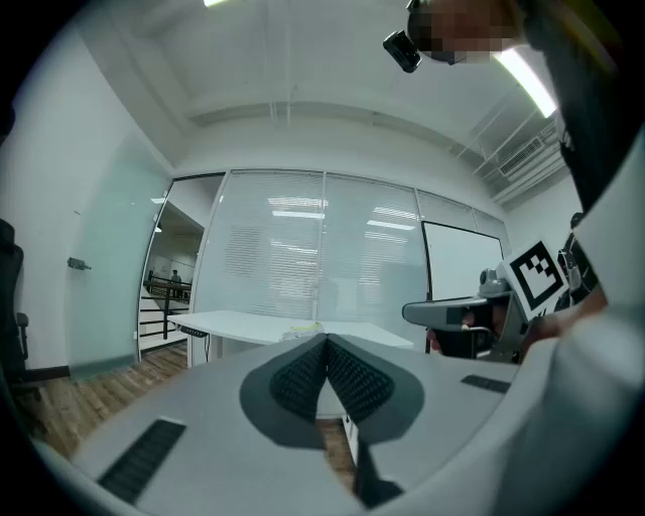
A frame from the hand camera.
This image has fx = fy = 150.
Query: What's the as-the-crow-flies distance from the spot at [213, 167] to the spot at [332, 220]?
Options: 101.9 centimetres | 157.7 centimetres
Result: 157.7 centimetres
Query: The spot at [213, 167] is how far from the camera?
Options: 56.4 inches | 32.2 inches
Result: 56.4 inches
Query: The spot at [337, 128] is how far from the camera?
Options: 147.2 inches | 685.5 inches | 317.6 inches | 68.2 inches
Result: 68.2 inches
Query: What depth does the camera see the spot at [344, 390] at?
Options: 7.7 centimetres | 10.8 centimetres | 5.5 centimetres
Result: 7.7 centimetres
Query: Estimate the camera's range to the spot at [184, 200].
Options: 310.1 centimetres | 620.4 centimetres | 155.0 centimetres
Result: 155.0 centimetres
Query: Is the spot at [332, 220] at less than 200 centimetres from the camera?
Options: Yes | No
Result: Yes
